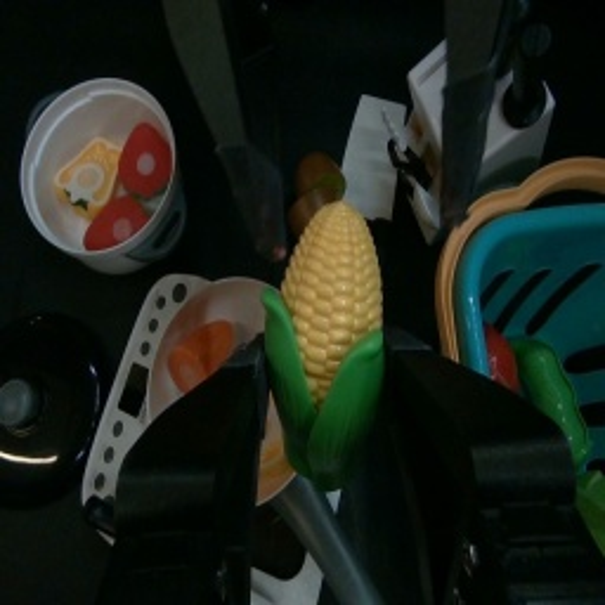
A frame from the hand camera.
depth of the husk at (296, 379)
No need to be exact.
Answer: Its depth is about 11 centimeters.
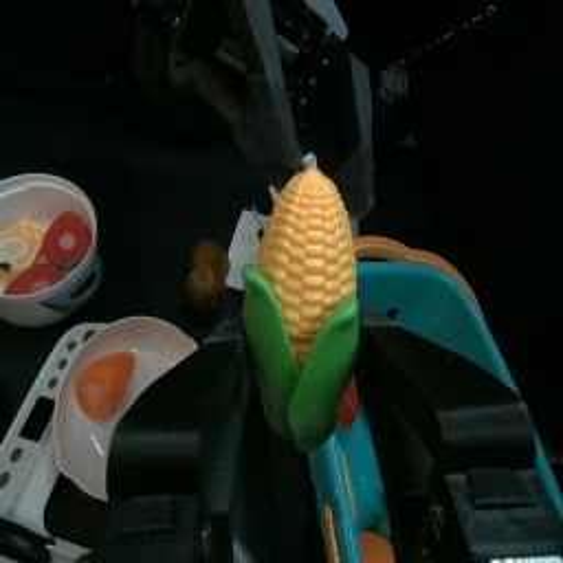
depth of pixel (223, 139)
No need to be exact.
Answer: Its depth is about 55 centimeters.
